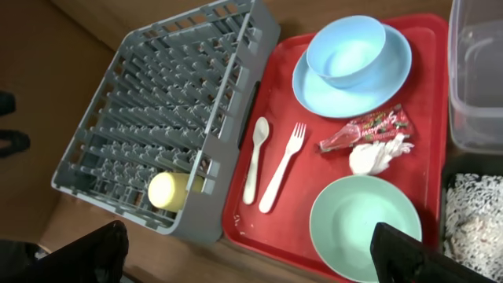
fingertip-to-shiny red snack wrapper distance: 0.334 m
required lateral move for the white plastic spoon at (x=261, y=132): right
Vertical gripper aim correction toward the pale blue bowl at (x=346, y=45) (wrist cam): up
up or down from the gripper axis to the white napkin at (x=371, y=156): down
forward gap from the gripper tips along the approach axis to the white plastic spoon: 0.360 m
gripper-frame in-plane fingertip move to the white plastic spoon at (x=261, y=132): 0.020 m to the right / 0.109 m down
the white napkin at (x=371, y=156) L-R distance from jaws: 0.160 m to the right
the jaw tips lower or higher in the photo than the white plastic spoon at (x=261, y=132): lower
